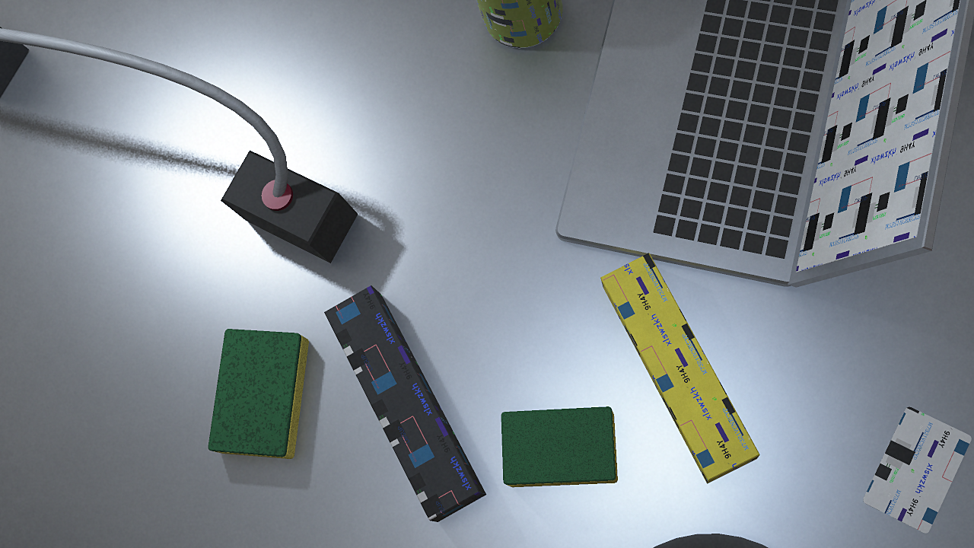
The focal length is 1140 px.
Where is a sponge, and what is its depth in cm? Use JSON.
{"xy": [259, 393], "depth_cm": 98.1}
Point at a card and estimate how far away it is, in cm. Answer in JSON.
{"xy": [917, 469], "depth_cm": 90.6}
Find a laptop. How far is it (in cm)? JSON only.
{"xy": [768, 134], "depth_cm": 98.0}
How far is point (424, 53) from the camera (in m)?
1.065
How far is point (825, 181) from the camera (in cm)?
93.4
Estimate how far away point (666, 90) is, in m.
1.005
